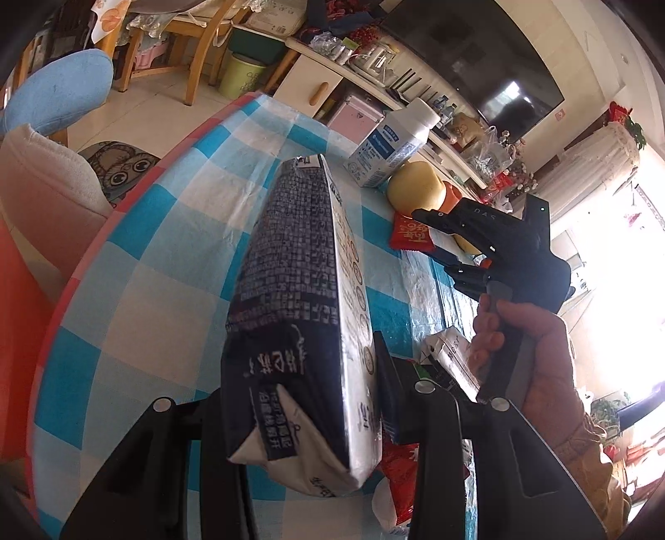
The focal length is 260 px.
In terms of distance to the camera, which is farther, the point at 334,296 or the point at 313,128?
the point at 313,128

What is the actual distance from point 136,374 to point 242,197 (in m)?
0.152

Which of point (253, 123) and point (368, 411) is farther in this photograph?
point (253, 123)

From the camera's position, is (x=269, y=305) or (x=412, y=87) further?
(x=412, y=87)

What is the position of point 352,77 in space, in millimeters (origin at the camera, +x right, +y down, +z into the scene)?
(85, -951, 964)

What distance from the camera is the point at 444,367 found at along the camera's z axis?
0.198 metres

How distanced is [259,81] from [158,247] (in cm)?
137.9

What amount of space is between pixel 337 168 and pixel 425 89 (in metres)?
1.477

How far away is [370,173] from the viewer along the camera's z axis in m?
0.301

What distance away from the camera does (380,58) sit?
3.033ft

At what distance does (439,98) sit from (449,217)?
1571 millimetres

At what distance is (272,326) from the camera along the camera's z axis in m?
0.068

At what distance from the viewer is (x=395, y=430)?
68 millimetres

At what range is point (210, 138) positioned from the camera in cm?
19.5

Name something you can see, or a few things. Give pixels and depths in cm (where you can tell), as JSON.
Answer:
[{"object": "checked tablecloth", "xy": [158, 258], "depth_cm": 12.8}, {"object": "blue chair", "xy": [54, 92]}, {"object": "white carton", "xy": [453, 357], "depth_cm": 21.3}]

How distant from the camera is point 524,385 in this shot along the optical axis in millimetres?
134

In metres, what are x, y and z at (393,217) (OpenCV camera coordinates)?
(0.078, -0.076, 0.324)

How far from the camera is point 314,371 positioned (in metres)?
0.062
